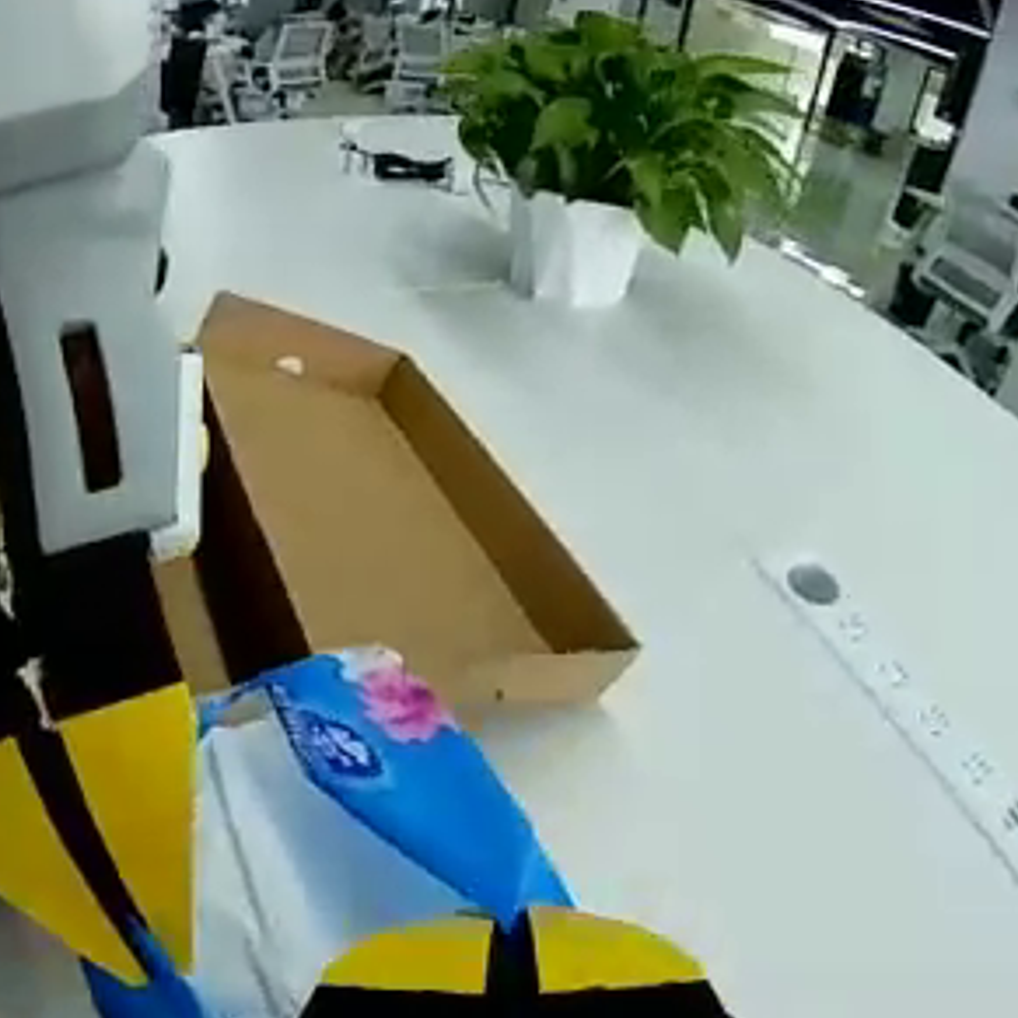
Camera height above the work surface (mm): 309
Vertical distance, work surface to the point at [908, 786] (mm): 0
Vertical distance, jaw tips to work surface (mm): 182
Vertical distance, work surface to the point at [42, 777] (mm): 219
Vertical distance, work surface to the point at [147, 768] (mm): 218
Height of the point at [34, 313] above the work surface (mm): 267
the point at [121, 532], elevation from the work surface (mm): 241
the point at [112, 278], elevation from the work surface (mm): 268
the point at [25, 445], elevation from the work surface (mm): 252
